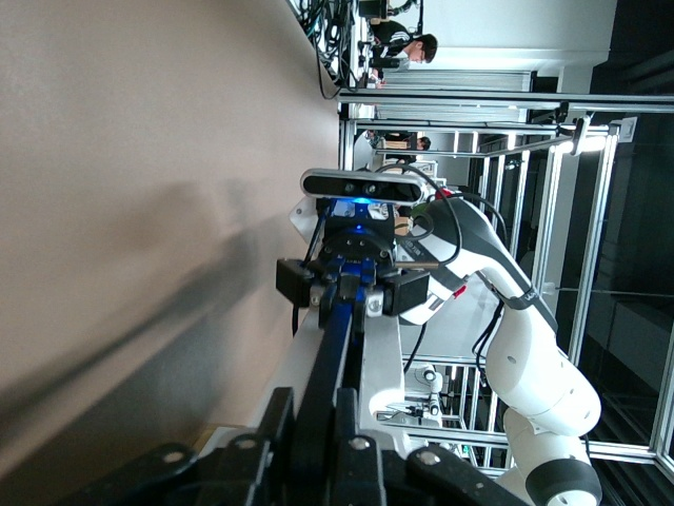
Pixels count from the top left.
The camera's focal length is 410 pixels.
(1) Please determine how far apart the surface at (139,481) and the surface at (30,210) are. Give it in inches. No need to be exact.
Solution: About 6 inches, straight-line.
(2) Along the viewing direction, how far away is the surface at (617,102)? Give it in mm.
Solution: Looks like 1203 millimetres.
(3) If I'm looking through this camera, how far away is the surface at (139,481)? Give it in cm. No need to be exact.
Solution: About 10 centimetres from the camera.
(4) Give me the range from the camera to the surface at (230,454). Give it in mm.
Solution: Depth: 111 millimetres.
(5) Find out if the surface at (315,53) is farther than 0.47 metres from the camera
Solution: Yes.
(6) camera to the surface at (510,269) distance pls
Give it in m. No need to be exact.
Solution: Looks like 0.54 metres.
